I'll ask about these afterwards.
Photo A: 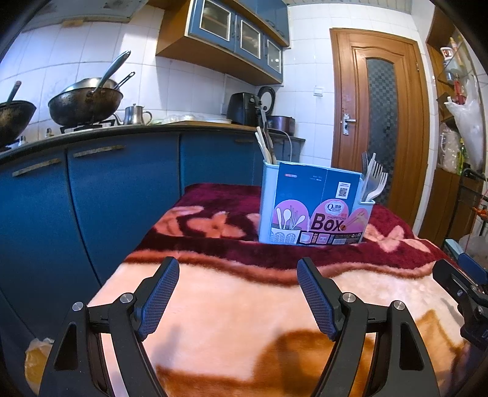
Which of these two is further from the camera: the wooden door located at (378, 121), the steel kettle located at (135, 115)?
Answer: The wooden door is deeper.
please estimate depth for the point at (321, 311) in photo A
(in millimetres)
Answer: The point at (321, 311) in photo A sits about 74 mm away.
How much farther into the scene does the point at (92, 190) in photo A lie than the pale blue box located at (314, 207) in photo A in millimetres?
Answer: by 151 mm
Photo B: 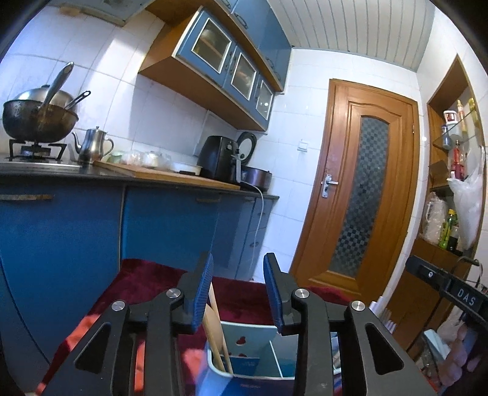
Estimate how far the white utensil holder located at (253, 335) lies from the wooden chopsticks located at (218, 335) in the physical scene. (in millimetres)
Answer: Estimated: 48 mm.
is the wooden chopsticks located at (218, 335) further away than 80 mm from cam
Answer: Yes.
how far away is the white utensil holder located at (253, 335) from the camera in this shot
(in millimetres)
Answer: Approximately 152 mm.
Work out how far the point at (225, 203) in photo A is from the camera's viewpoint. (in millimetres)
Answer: Its depth is about 416 mm.
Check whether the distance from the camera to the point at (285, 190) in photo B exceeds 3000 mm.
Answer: No.
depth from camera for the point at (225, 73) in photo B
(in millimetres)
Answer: Around 860 mm.
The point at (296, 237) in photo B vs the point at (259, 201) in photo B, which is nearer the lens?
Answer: The point at (259, 201) in photo B, by the look of it.
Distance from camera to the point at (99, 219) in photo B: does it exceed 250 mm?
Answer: Yes.
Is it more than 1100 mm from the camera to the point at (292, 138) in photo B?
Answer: Yes.
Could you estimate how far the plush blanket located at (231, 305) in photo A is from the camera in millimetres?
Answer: It's about 161 mm away.
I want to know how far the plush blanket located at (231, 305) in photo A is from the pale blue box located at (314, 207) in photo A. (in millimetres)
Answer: Roughly 163 mm.
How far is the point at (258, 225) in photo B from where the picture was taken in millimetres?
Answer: Around 1351 mm.
